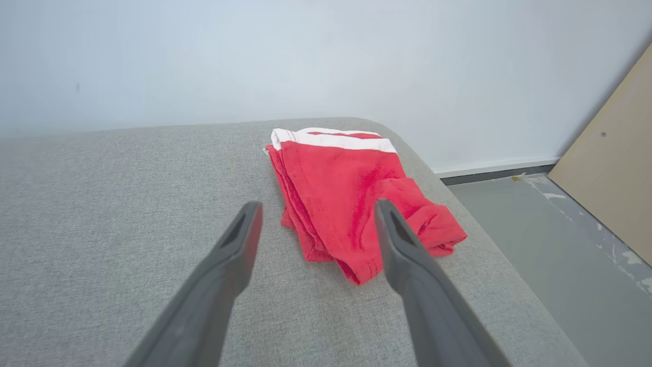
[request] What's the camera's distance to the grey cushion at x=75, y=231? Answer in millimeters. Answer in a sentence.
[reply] The grey cushion at x=75, y=231 has a depth from the camera of 218 millimeters.
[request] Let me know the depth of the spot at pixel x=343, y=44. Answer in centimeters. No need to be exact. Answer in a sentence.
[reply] Seen from the camera, the spot at pixel x=343, y=44 lies at a depth of 51 centimeters.
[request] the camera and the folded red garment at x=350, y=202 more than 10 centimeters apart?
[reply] Yep.
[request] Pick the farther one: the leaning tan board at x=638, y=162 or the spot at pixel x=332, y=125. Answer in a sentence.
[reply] Given the leaning tan board at x=638, y=162 and the spot at pixel x=332, y=125, the farther one from the lens is the leaning tan board at x=638, y=162.
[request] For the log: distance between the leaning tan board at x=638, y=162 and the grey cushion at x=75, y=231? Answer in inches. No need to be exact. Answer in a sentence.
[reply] The distance of the leaning tan board at x=638, y=162 from the grey cushion at x=75, y=231 is about 46 inches.
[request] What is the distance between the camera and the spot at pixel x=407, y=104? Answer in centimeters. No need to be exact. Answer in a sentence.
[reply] The estimated depth of the spot at pixel x=407, y=104 from the camera is 62 centimeters.
